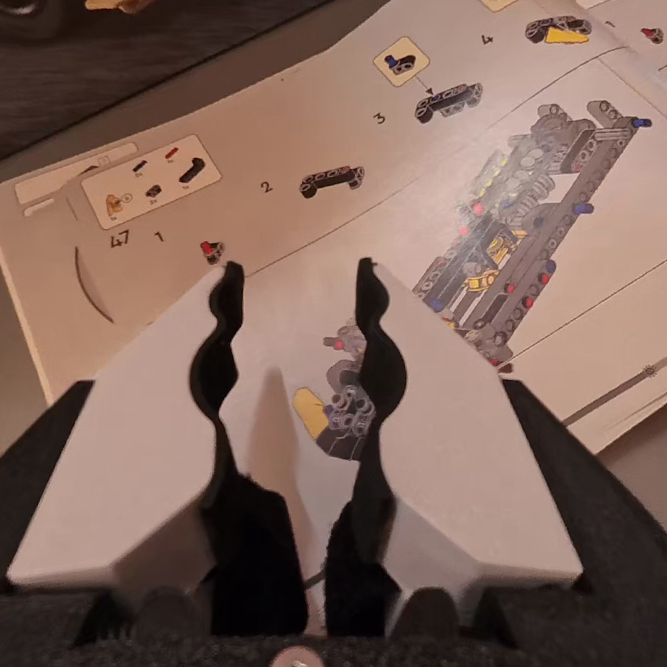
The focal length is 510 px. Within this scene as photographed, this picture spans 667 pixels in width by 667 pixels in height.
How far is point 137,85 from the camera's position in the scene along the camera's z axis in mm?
224

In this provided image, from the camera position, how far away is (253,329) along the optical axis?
18.6 cm

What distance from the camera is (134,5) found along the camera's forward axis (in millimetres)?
197

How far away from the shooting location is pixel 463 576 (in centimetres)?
6.5

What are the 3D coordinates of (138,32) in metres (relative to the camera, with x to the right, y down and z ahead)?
(-0.082, -0.126, 0.206)

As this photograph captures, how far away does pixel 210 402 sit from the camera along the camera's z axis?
0.325ft

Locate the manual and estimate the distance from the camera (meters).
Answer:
(616, 222), 0.181 meters

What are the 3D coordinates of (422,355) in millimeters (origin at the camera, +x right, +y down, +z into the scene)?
(17, 4, 102)

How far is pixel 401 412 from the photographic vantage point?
0.09 meters

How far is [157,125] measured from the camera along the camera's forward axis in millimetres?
224

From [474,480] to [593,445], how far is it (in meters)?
0.11

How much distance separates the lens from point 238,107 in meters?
0.23
